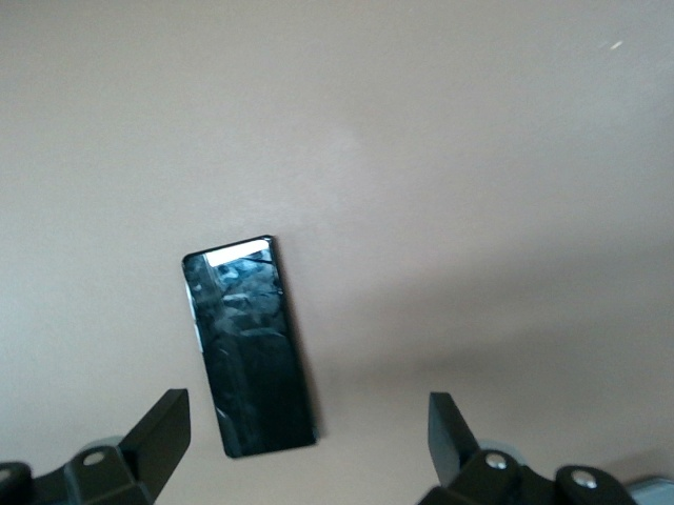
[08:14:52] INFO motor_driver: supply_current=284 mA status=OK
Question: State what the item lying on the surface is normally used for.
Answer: It looks like a smartphone, which is normally used for calls, messages and apps.

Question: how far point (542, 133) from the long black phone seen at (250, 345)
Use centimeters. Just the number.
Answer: 26.2

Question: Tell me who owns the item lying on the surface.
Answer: I can't tell who owns it from the photo.

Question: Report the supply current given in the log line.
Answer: The supply current is 284 mA.

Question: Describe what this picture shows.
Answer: A shiny black phone lies on a plain pale surface, with two black gripper fingers visible along the bottom edge.

